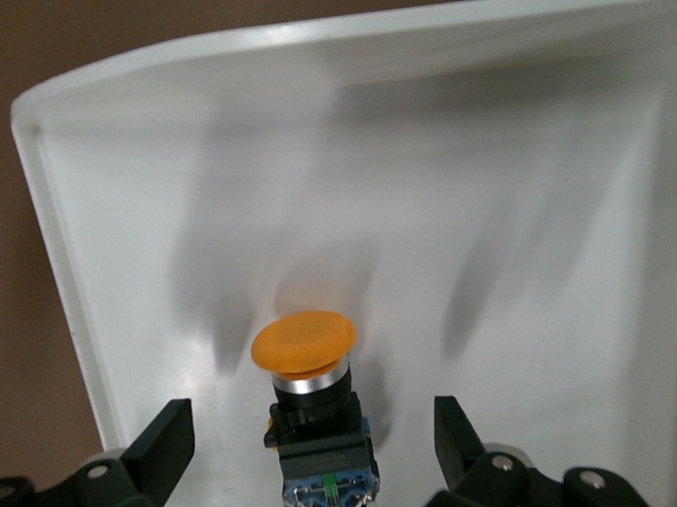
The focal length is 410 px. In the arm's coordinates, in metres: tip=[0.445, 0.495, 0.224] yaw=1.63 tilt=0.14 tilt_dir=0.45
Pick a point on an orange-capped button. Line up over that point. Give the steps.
Orange-capped button: pixel (307, 369)
Where the gripper would land: (314, 403)
Gap right in the picture ≈ -0.001 m
Gap up in the picture ≈ 0.029 m
Picture right, in the arm's axes = (cos(yaw), sin(yaw)) = (cos(1.63), sin(1.63)) = (-0.059, 0.998)
Picture up, in the arm's axes = (-sin(yaw), cos(yaw)) = (-0.998, -0.059)
Move = gap right · picture right + gap up · picture up = -0.001 · (-0.059, 0.998) + 0.029 · (-0.998, -0.059) = (-0.029, -0.003) m
Target = tip + move = (0.445, 0.495) + (-0.029, -0.003) = (0.416, 0.492) m
Length of the move = √((-0.029)² + (-0.003)²) = 0.029 m
Lined up before moving (within 0.02 m)? 0.029 ≥ 0.02, so no
